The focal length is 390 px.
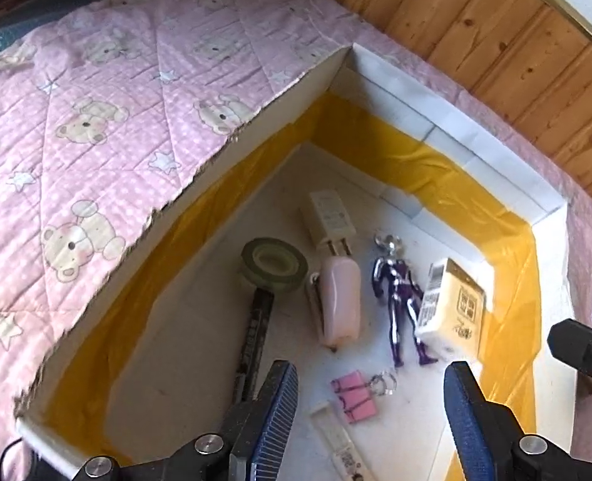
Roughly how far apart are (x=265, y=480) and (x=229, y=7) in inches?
22.03

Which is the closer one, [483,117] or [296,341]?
[296,341]

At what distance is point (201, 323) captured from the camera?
0.819ft

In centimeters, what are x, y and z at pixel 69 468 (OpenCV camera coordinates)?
(-7.7, 6.8, 9.2)

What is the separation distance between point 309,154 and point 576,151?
487 millimetres

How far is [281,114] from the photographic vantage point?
227 mm

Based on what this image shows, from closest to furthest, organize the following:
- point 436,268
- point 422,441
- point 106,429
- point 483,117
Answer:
point 106,429
point 422,441
point 436,268
point 483,117

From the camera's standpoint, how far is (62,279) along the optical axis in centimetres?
23.5

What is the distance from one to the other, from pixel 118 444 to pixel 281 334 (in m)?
0.134

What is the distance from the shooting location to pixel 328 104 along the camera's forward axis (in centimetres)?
31.4

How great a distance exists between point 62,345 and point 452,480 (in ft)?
0.805

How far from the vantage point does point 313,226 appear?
305mm

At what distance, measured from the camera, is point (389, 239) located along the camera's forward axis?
1.078 ft

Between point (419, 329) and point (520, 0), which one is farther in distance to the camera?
point (520, 0)

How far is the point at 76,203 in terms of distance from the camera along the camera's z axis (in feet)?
0.874

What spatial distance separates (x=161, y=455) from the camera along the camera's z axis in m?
0.197

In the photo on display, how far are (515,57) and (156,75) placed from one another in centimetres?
51.3

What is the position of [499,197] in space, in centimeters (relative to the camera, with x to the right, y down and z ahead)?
(17.1, -4.0, 29.5)

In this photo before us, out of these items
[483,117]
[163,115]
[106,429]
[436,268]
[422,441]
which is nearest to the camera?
[106,429]

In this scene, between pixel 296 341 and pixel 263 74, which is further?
pixel 263 74

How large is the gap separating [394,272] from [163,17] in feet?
1.386

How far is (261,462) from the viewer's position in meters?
0.076

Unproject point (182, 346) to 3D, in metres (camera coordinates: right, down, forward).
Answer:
(-0.076, 0.067, 0.238)
